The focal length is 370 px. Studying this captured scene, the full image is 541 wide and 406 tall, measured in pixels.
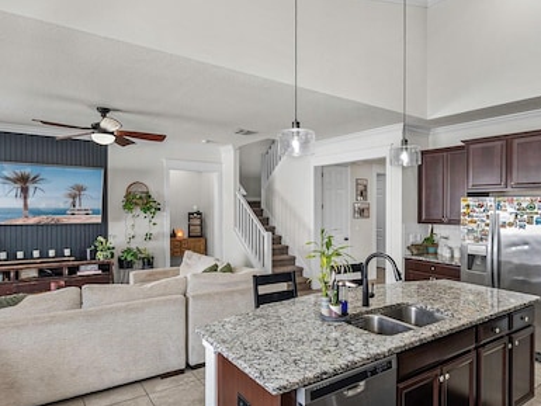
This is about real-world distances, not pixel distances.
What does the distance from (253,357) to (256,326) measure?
1.47 ft

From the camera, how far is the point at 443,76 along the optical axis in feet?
16.3

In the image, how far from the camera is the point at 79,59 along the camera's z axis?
3387mm

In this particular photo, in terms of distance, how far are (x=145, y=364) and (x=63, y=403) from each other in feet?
2.23

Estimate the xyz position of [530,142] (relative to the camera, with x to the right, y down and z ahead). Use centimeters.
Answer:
(293, -67, 417)

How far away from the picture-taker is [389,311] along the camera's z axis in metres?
2.54

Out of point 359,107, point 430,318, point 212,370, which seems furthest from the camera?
point 359,107

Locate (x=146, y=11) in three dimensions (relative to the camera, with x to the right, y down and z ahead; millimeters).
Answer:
(-985, -1519, 3122)

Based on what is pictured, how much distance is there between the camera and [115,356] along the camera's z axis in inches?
128

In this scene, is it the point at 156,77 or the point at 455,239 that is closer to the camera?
the point at 156,77

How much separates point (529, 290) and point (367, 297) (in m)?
2.43

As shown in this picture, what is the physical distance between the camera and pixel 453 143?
218 inches

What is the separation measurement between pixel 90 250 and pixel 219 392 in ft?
18.1

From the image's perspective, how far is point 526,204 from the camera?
3.92 m

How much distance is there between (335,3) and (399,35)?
1.15m

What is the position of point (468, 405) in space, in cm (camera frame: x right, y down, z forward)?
(126, 129, 227)

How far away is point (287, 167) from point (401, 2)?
3759 millimetres

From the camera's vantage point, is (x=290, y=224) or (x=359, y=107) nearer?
(x=359, y=107)

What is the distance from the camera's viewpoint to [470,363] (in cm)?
225

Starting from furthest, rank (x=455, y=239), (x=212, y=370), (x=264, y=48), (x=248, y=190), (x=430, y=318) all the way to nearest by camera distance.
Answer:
(x=248, y=190) → (x=455, y=239) → (x=264, y=48) → (x=430, y=318) → (x=212, y=370)

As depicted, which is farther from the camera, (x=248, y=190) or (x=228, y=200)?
(x=248, y=190)

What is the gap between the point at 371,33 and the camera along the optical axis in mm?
4490

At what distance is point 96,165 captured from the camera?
6897mm
